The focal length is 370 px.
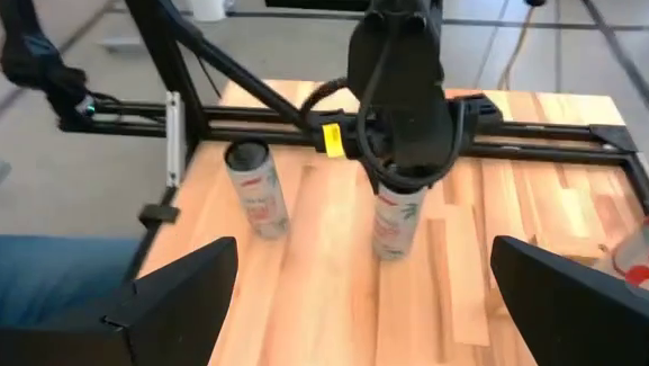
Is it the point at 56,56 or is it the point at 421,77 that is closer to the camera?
the point at 421,77

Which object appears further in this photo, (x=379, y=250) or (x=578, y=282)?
(x=379, y=250)

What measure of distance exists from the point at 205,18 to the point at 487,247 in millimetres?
2702

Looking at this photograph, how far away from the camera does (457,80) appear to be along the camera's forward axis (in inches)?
81.62

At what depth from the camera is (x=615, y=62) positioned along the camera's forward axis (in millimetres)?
2133

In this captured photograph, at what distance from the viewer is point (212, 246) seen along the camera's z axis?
0.320ft

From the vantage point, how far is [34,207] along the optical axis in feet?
5.091

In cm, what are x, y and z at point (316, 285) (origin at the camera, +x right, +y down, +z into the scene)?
(-1.0, 13.7, 48.4)

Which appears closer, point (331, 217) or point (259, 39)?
point (331, 217)

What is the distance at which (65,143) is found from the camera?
1797mm

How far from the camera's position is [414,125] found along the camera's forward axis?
0.924 feet

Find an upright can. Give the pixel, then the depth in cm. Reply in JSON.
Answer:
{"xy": [394, 221], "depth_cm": 42.4}

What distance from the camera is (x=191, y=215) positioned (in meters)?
0.563

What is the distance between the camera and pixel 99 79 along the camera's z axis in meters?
2.118

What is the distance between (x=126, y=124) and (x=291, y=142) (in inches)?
12.45

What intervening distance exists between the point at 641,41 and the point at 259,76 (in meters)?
2.442

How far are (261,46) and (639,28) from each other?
2504 millimetres

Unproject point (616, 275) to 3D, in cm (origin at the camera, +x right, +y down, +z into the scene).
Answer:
(19.4, 6.1, 23.1)
